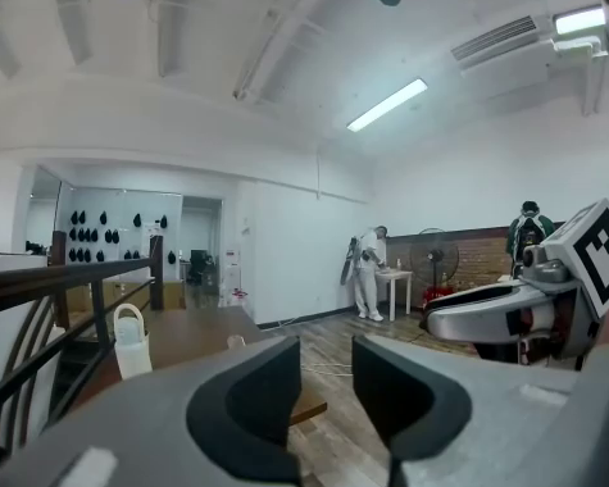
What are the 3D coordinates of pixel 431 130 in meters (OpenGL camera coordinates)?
(2.178, 2.015, -2.671)

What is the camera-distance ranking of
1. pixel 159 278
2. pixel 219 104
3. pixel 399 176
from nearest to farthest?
1. pixel 159 278
2. pixel 219 104
3. pixel 399 176

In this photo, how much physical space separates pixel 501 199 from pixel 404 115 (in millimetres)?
2022

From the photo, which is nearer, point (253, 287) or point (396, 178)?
point (253, 287)

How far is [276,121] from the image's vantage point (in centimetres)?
280.4

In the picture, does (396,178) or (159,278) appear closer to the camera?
(159,278)

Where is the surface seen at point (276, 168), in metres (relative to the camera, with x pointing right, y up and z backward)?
(-0.432, 1.112, -2.776)

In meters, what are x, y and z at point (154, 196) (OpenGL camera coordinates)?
(-3.110, 0.946, -3.485)

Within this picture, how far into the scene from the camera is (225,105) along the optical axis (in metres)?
2.421

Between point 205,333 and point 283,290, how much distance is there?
6.733 ft

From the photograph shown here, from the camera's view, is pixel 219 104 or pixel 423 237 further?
pixel 423 237

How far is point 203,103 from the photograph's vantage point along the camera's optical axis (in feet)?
7.449

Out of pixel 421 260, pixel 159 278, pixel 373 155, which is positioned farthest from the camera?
pixel 373 155

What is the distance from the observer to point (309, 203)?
305.8 cm

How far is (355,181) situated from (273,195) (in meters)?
1.698

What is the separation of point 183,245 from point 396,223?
21.229 ft

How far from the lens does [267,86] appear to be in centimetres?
232.2

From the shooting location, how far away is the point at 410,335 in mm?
2126

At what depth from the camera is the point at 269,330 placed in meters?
2.594

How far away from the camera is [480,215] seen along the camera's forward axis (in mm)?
2144

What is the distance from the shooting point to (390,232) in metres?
3.469

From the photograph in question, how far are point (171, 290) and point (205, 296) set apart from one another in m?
1.240

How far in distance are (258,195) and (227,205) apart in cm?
184.5
